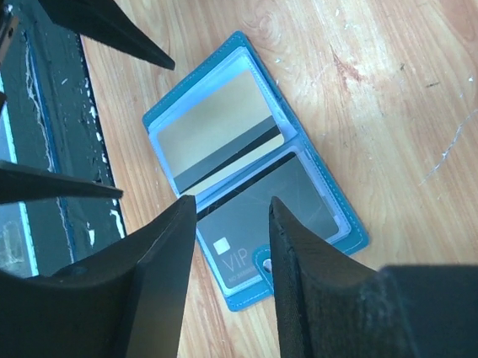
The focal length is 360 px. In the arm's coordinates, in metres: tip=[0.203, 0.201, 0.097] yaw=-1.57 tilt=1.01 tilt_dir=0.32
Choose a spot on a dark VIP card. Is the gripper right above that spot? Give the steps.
Dark VIP card: pixel (233, 221)
Spot straight below the gripper: (295, 197)
Error right in the image ≈ -0.039 m
Error up in the image ≈ -0.017 m
Image right, in the arm's axes = (cos(yaw), sin(yaw)) = (cos(-1.57), sin(-1.57)) = (0.001, -1.000)
Image up, in the arm's axes = (-sin(yaw), cos(yaw)) = (1.000, 0.001)
Move = error right × image right + error up × image up = -0.039 × (0.001, -1.000) + (-0.017) × (1.000, 0.001) = (-0.017, 0.039) m
Goal = tip + move = (0.203, 0.201) + (-0.017, 0.039) = (0.186, 0.240) m
Distance to move = √((-0.017)² + 0.039²) = 0.043 m
Lined up (within 0.02 m)? 0.043 ≥ 0.02, so no
